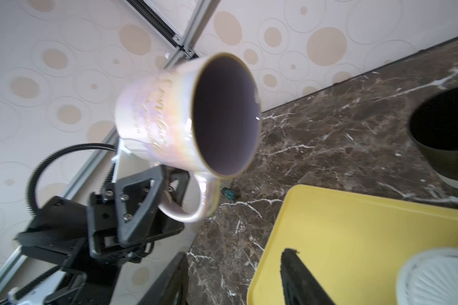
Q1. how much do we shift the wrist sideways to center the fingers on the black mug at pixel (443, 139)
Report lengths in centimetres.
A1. Right by 27.9 cm

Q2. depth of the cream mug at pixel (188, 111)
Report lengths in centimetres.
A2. 10.8 cm

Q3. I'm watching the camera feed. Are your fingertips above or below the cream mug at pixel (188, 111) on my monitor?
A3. Below

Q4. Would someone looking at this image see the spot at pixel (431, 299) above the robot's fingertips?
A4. No

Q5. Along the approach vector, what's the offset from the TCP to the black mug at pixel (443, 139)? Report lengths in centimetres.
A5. 15.6 cm

